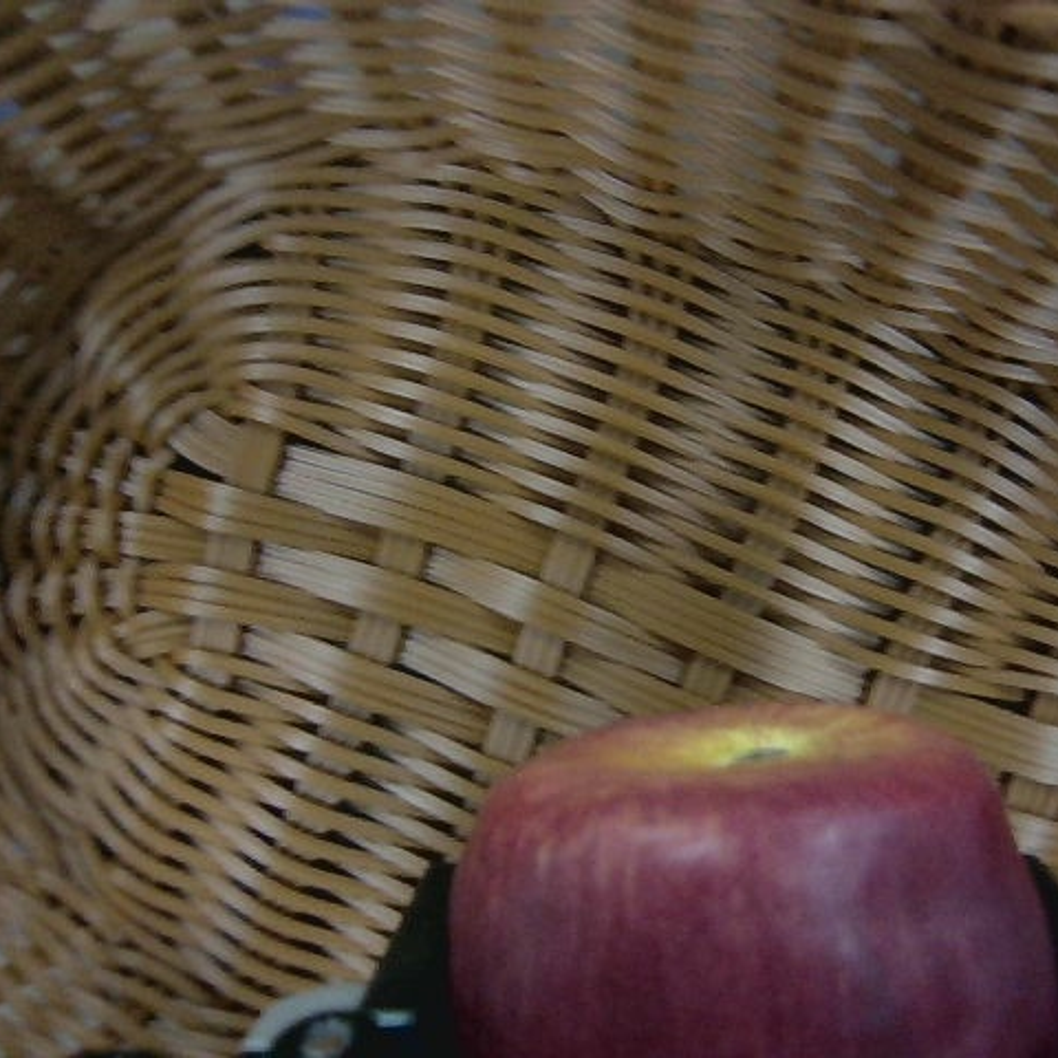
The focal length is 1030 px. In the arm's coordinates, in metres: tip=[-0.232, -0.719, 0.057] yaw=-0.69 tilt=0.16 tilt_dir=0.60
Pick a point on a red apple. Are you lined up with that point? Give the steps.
Red apple: pixel (732, 880)
Where the gripper would land: (728, 898)
Gap right in the picture ≈ -0.004 m
Gap up in the picture ≈ 0.017 m
Picture right, in the arm's axes = (cos(yaw), sin(yaw)) = (cos(-0.69), sin(-0.69)) = (0.771, -0.637)
Picture up, in the arm's axes = (-sin(yaw), cos(yaw)) = (0.637, 0.771)
Move = gap right × picture right + gap up × picture up = -0.004 × (0.771, -0.637) + 0.017 × (0.637, 0.771) = (0.008, 0.016) m
New position = tip + move = (-0.232, -0.719) + (0.008, 0.016) = (-0.224, -0.703) m
Distance to move = √(0.008² + 0.016²) = 0.018 m
Lined up (within 0.02 m)? 0.018 < 0.02, so yes
